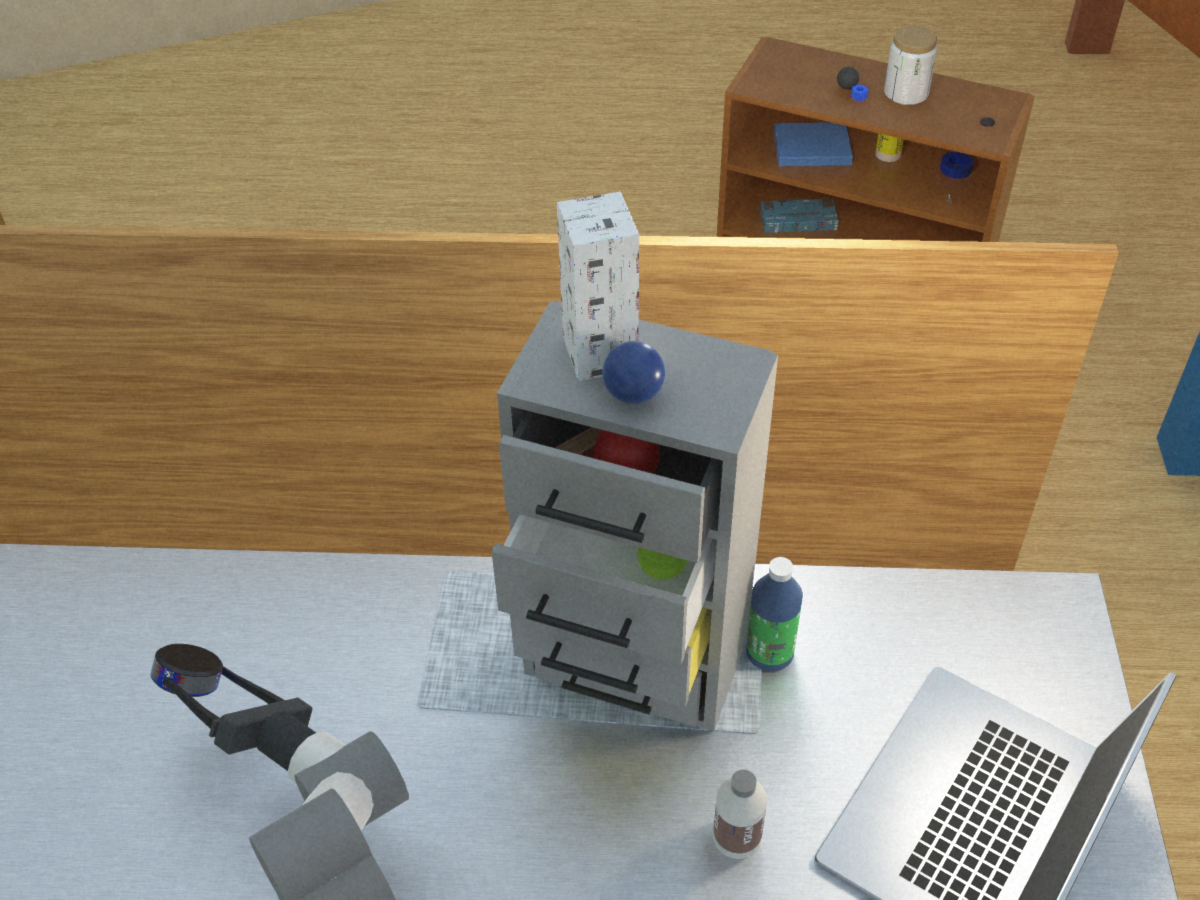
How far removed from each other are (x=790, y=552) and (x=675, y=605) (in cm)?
106.0

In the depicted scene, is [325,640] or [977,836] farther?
[325,640]

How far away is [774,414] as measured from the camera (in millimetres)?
2278

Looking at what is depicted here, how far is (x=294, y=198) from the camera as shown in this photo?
3.636 m

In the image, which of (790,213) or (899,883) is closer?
(899,883)

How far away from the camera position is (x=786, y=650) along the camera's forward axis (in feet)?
6.187

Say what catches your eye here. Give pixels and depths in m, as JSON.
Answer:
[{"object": "laptop", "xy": [980, 799], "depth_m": 1.770}, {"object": "bottle", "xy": [739, 815], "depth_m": 1.662}]

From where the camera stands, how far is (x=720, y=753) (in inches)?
72.21

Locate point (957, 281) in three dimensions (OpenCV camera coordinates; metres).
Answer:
(0.523, -0.247, 2.055)

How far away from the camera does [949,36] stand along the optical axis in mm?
4111

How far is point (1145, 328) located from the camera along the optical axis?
3.256m

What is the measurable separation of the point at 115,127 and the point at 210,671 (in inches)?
100.35

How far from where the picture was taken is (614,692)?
1.848 meters

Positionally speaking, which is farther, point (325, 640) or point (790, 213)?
point (790, 213)

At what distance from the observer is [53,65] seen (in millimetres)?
4056

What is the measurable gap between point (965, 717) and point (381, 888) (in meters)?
0.811

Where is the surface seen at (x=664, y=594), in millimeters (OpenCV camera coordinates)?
(70, 156, 1517)

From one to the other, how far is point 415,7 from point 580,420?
10.191ft
